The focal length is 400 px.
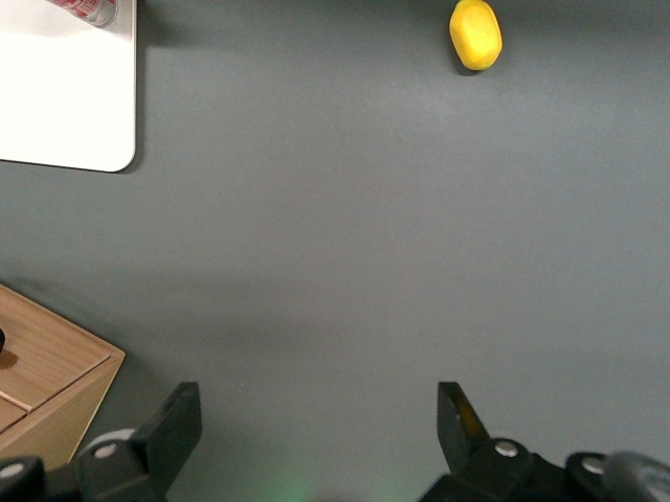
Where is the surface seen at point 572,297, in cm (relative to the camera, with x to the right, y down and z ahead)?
(33.5, 6.7, 57.9)

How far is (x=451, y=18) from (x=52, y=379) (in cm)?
66.2

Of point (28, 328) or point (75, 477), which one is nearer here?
point (75, 477)

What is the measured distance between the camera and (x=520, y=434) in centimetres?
62.4

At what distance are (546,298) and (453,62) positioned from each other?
35.4cm

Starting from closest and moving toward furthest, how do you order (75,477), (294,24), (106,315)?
(75,477) → (294,24) → (106,315)

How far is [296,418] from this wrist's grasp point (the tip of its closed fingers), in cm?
51.8

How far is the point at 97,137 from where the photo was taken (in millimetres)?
544

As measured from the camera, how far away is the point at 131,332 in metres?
0.605

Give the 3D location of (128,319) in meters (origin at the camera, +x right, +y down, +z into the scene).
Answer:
(-0.317, 0.102, 0.601)

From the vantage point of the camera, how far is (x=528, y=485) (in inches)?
3.42

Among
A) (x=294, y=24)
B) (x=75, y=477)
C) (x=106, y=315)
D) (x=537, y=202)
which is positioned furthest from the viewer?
(x=106, y=315)

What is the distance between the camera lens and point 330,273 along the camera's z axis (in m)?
0.578

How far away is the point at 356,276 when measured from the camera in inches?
22.77

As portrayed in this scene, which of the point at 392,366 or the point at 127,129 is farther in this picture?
the point at 392,366

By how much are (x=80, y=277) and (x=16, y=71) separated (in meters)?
0.287

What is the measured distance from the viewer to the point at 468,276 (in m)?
0.575

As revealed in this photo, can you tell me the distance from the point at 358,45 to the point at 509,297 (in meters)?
0.404

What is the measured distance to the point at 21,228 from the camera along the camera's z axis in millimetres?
575

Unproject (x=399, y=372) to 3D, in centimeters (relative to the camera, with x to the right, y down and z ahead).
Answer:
(9.0, 18.3, 60.7)

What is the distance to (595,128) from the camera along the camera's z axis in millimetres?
532

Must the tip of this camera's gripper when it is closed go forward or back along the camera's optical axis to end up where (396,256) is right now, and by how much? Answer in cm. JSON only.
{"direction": "forward", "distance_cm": 41.7}

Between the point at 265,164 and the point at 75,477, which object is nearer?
the point at 75,477

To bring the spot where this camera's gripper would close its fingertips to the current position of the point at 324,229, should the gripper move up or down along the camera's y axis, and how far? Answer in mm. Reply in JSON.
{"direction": "up", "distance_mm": 84}

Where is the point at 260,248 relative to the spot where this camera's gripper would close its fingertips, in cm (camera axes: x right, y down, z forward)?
(-10.3, -5.8, 41.9)

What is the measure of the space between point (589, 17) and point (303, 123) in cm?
38.9

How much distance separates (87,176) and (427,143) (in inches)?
18.56
